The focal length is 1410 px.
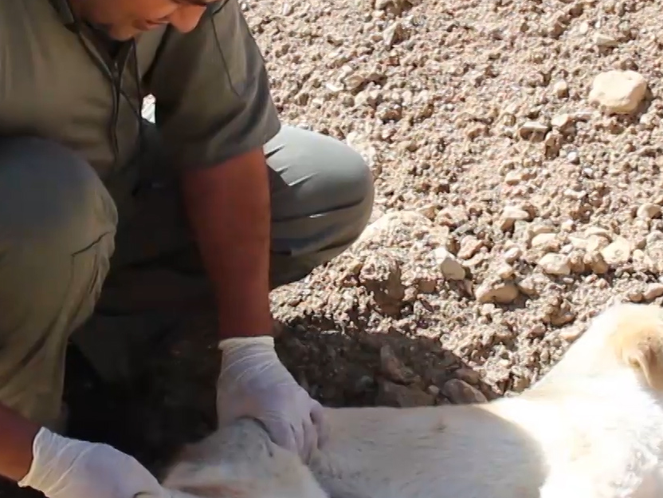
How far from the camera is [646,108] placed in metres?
4.62

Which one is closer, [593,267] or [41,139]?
[41,139]

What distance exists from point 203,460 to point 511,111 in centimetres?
185

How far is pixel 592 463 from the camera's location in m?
3.67

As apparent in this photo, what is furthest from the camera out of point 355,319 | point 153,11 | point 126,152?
point 355,319

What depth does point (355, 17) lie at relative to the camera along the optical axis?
16.5 ft

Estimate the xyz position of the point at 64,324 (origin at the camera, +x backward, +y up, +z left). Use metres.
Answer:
(-3.22, -0.17, 0.60)

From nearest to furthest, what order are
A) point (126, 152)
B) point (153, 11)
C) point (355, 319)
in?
1. point (153, 11)
2. point (126, 152)
3. point (355, 319)

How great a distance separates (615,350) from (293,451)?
41.4 inches

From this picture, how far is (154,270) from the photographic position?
3.90m

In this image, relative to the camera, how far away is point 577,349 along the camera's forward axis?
4042 mm

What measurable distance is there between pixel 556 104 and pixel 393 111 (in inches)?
21.6

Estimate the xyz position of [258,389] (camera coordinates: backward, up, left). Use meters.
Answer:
(-3.51, -0.34, 0.18)

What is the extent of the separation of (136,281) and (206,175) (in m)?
0.52

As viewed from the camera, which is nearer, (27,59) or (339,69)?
(27,59)

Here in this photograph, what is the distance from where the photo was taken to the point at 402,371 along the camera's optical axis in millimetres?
4099

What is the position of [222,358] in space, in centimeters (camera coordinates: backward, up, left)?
(-360, -28, 27)

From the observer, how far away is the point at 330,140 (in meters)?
4.00

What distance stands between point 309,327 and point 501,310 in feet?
1.90

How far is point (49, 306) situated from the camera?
3152mm

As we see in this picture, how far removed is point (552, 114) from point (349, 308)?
1022mm

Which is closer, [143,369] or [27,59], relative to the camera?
[27,59]

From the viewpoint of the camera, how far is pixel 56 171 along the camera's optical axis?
302 cm
